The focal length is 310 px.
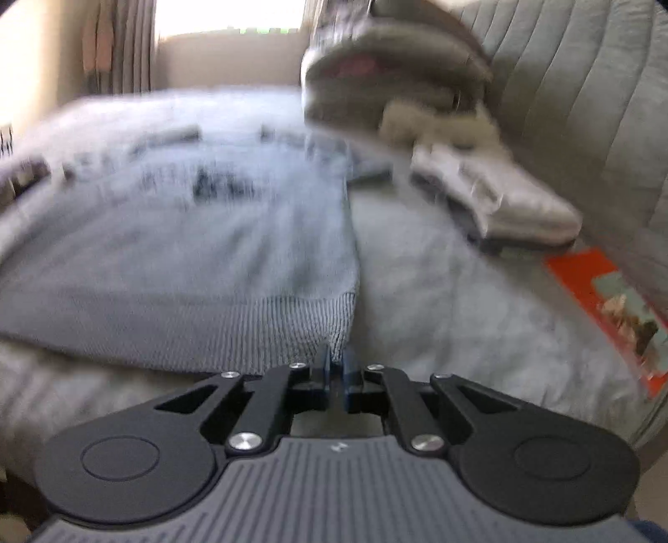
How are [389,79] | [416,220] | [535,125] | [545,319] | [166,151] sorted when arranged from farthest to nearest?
1. [389,79]
2. [535,125]
3. [166,151]
4. [416,220]
5. [545,319]

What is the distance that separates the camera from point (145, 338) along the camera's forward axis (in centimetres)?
18.6

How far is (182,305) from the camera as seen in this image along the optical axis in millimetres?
215

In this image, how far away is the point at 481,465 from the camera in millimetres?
47

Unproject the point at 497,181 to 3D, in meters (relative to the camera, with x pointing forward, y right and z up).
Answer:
(0.332, 0.199, 0.119)

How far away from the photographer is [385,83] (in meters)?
0.74

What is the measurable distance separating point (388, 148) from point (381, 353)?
560 mm

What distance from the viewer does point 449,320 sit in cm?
24.4

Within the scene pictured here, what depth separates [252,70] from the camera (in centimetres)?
209.9

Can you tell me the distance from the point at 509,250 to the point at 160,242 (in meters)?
0.39

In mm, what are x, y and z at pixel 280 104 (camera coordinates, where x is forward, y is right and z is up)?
(1045, -211, 663)

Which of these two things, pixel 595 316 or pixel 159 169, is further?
pixel 159 169

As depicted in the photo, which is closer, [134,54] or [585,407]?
[585,407]

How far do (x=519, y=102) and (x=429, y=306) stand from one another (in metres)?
0.76

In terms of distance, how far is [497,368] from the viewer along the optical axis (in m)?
0.20

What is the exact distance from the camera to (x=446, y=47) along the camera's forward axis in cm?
61.7

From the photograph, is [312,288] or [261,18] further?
[261,18]

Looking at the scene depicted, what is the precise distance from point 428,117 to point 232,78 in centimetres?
225.4

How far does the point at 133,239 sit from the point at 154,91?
2.70 m

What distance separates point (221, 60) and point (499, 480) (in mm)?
2874

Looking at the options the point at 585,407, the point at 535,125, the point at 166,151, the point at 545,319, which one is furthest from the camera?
the point at 535,125

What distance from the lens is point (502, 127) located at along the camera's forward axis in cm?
71.3

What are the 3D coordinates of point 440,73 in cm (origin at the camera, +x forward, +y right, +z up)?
(72.1, 30.3, 59.3)
